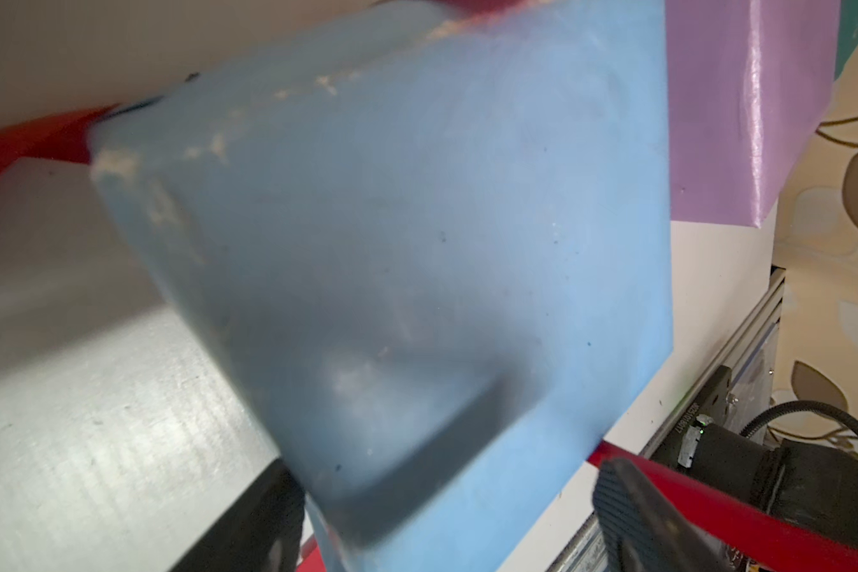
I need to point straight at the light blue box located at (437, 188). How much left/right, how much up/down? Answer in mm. 3mm left, 59mm up
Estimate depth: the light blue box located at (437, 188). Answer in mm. 83mm
